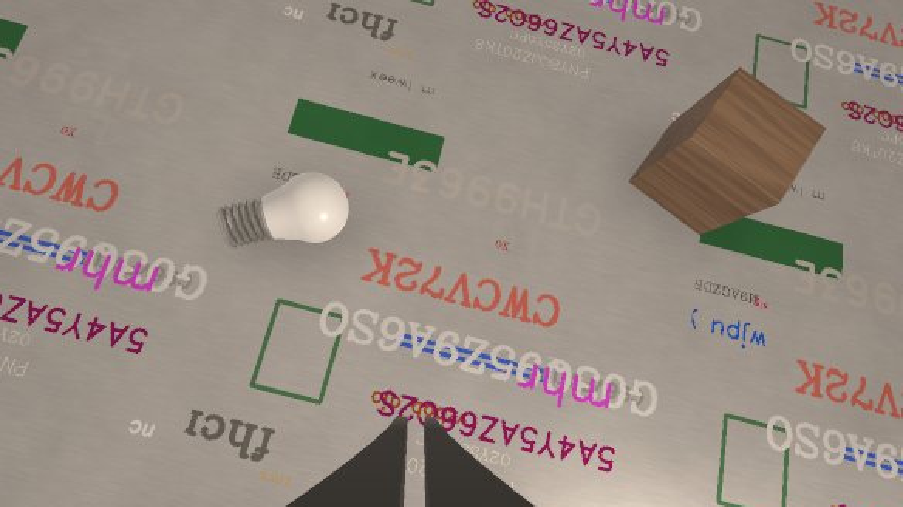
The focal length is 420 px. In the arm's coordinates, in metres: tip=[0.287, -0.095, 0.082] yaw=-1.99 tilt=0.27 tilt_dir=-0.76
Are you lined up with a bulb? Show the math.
Bulb: pixel (288, 212)
Where the gripper would land: (395, 394)
Offset right in the image ~ -0.067 m
Offset up in the image ~ 0.103 m
Image right, in the arm's axes = (cos(yaw), sin(yaw)) = (cos(-1.99), sin(-1.99)) = (-0.407, -0.913)
Image up, in the arm's axes = (-sin(yaw), cos(yaw)) = (0.913, -0.407)
Move = offset right * image right + offset up * image up = -0.067 * (-0.407, -0.913) + 0.103 * (0.913, -0.407) = (0.121, 0.019) m
Goal = tip + move = (0.287, -0.095) + (0.121, 0.019) = (0.408, -0.076) m
Distance to move = sqrt(0.121**2 + 0.019**2) = 0.122 m
Lined up (within 0.02 m)? 0.122 >= 0.02, so no
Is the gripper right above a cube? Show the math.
Cube: pixel (729, 155)
Where the gripper would land: (395, 394)
Offset right in the image ~ 0.184 m
Offset up in the image ~ 0.141 m
Image right, in the arm's axes = (cos(yaw), sin(yaw)) = (cos(-1.99), sin(-1.99)) = (-0.407, -0.913)
Image up, in the arm's axes = (-sin(yaw), cos(yaw)) = (0.913, -0.407)
Move = offset right * image right + offset up * image up = 0.184 * (-0.407, -0.913) + 0.141 * (0.913, -0.407) = (0.054, -0.225) m
Goal = tip + move = (0.287, -0.095) + (0.054, -0.225) = (0.341, -0.320) m
Distance to move = sqrt(0.054**2 + (-0.225)**2) = 0.231 m
Lined up (within 0.02 m)? 0.231 >= 0.02, so no
